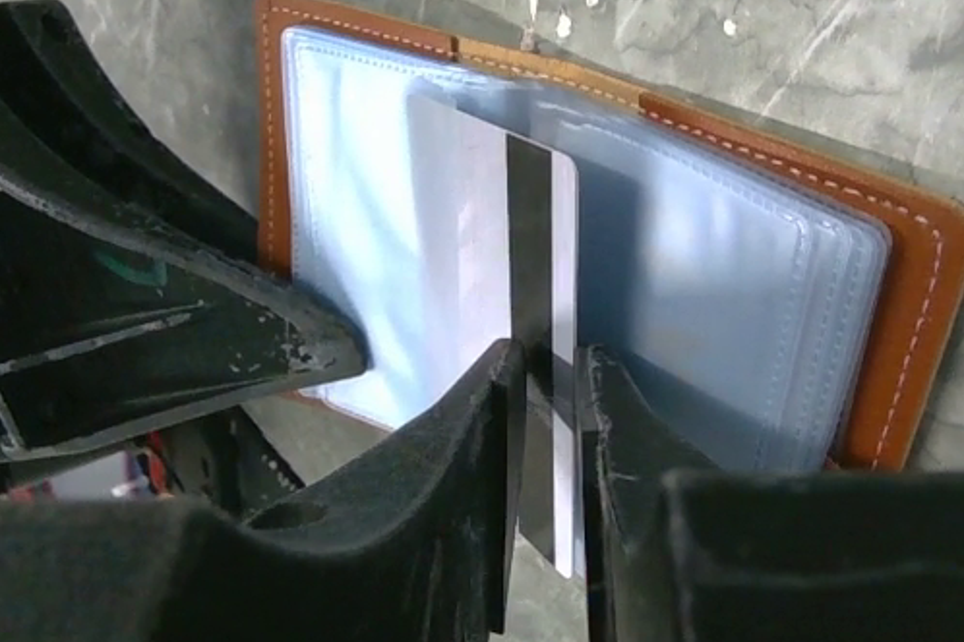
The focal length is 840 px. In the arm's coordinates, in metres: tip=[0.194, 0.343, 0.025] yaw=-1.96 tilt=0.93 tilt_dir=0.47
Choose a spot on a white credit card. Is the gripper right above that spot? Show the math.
White credit card: at (479, 213)
Spot straight below the gripper: (563, 357)
Error right in the image ≈ -0.022 m
Error up in the image ≈ 0.022 m
Image right, in the arm's axes = (cos(yaw), sin(yaw)) = (cos(-1.96), sin(-1.96)) = (-0.379, -0.925)
Image up, in the arm's axes = (-sin(yaw), cos(yaw)) = (0.925, -0.379)
Move = error right × image right + error up × image up = -0.022 × (-0.379, -0.925) + 0.022 × (0.925, -0.379) = (0.029, 0.012) m
Goal = tip + move = (0.194, 0.343) + (0.029, 0.012) = (0.223, 0.355) m
Distance to move = √(0.029² + 0.012²) = 0.031 m
Lined up (within 0.02 m)? 0.031 ≥ 0.02, so no
